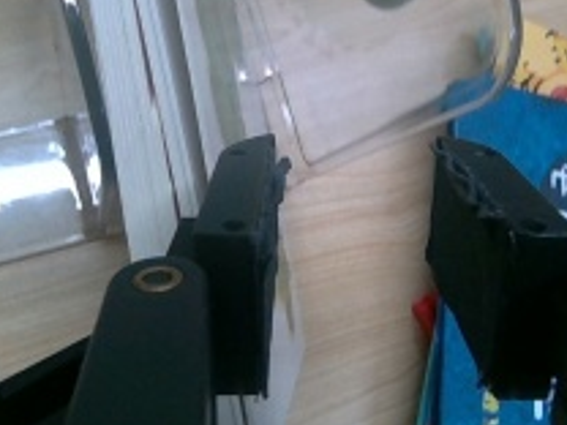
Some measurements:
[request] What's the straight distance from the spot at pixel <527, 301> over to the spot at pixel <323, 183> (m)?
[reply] Looks like 0.176 m.
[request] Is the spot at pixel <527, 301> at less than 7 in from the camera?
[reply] Yes
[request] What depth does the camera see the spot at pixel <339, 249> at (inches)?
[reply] Depth: 9.9 in.
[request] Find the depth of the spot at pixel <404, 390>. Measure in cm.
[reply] Close to 25.4 cm.
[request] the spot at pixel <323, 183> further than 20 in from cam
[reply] No
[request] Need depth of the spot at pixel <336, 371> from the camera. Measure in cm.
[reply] Around 24.6 cm.
